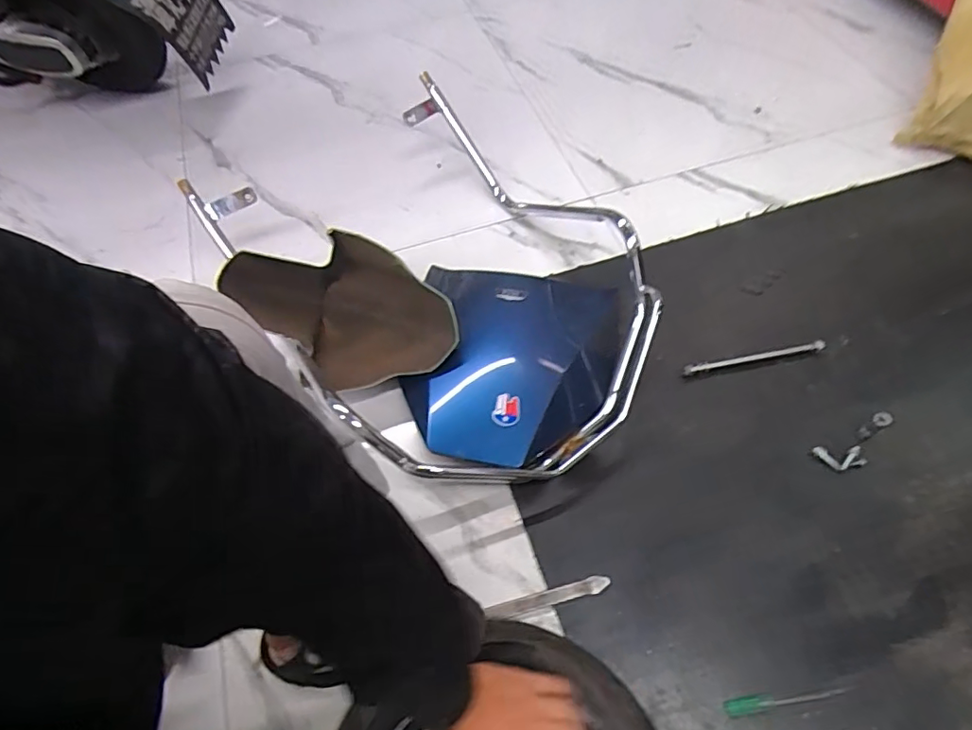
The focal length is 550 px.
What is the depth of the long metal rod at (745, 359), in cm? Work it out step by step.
Opposite edges: (681, 372), (826, 344)
True size: about 24.1 cm
Apparent size = sqrt((826 - 681)^2 + (372 - 344)^2) = 148 px
Depth = focal length * true size / apparent size = 550 * 24.1 / 148 = 89.6 cm
